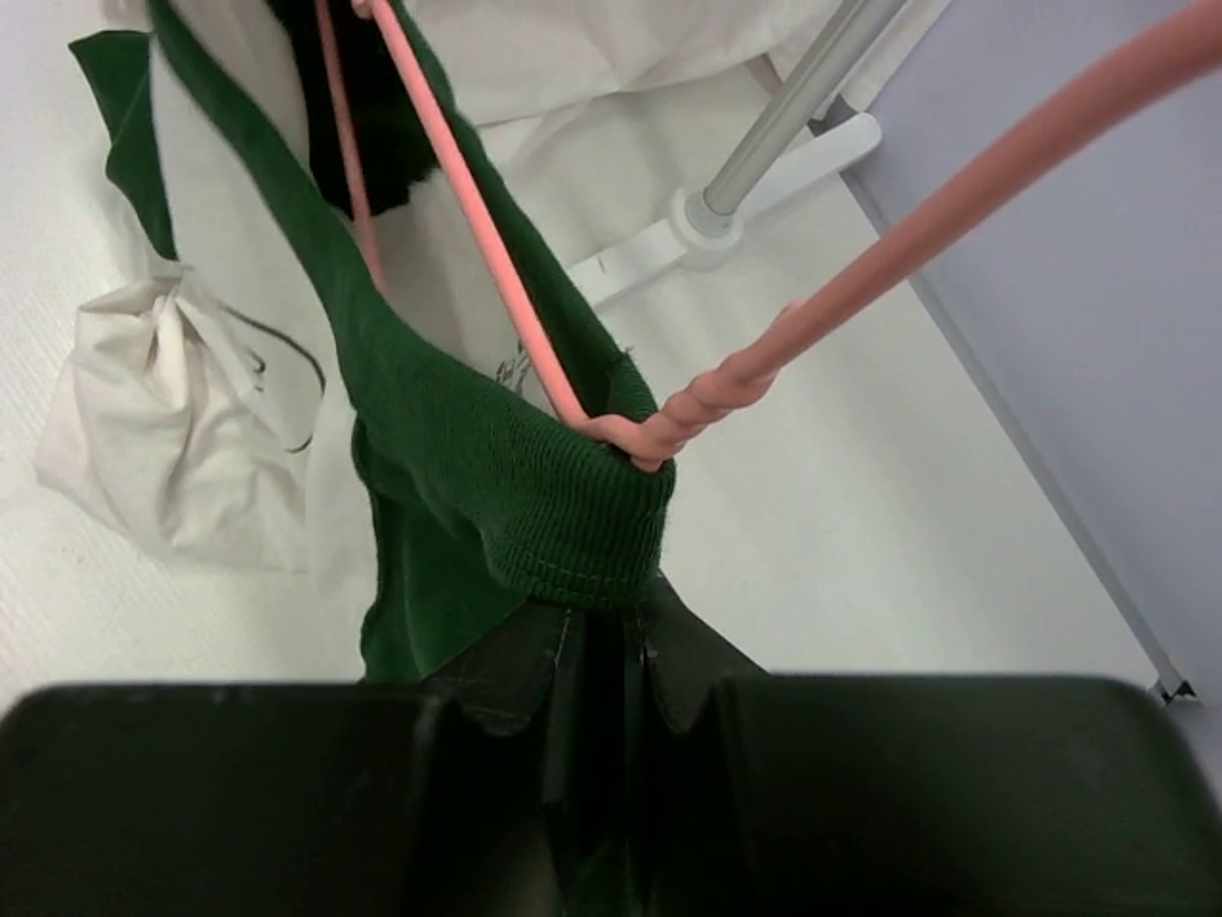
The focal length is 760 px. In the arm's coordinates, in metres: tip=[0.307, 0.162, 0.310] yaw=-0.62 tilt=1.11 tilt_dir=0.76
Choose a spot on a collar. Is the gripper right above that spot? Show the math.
Collar: at (554, 507)
Going straight down, the gripper lands at: (426, 604)
Gap right in the image ≈ -0.020 m (as if seen from straight overhead; perspective puts the point's pixel right of the landing spot)
Gap up in the image ≈ 0.004 m
Image right, in the arm's axes = (cos(yaw), sin(yaw)) = (cos(-0.62), sin(-0.62)) = (0.814, -0.581)
Image up, in the arm's axes = (-sin(yaw), cos(yaw)) = (0.581, 0.814)
Move = gap right · image right + gap up · image up = -0.020 · (0.814, -0.581) + 0.004 · (0.581, 0.814) = (-0.014, 0.015) m
New position = tip + move = (0.307, 0.162) + (-0.014, 0.015) = (0.293, 0.177) m
Length of the move = √((-0.014)² + 0.015²) = 0.021 m
Lined up (within 0.02 m)? 0.021 ≥ 0.02, so no
